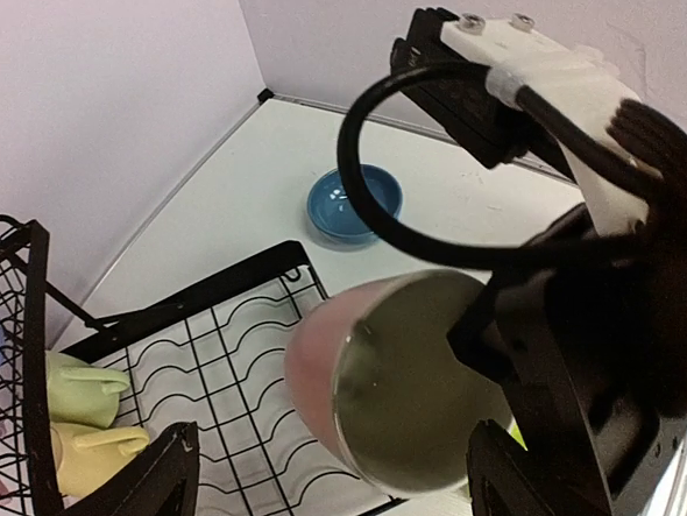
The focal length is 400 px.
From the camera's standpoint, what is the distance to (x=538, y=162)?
520 millimetres

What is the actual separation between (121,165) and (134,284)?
0.588 ft

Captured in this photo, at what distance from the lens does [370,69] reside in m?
0.572

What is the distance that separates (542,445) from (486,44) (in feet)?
0.301

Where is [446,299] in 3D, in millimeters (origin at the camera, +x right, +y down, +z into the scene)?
(39, 16, 145)

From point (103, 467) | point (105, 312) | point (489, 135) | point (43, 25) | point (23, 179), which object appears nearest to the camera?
point (489, 135)

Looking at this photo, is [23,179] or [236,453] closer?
[236,453]

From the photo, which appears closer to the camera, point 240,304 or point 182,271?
point 240,304

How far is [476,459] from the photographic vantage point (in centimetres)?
9.0

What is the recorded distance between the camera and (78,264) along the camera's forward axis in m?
0.505

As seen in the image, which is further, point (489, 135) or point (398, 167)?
point (398, 167)

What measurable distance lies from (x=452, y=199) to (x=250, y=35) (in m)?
0.465

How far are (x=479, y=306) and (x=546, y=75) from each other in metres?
0.086

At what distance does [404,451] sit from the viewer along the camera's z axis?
0.146 metres

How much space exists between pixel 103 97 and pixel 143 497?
0.548m

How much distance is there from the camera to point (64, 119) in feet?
1.326

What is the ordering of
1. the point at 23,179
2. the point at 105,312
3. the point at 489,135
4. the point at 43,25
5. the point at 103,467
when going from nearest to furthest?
1. the point at 489,135
2. the point at 103,467
3. the point at 43,25
4. the point at 23,179
5. the point at 105,312

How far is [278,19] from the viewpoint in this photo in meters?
0.567

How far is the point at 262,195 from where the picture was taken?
55.8 centimetres

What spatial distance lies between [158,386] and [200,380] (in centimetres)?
5.5

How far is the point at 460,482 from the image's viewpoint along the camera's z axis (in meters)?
0.121

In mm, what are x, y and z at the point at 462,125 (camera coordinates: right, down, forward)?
(32, -35, 97)

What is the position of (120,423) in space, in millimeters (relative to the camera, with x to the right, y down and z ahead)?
(-255, 193, 380)
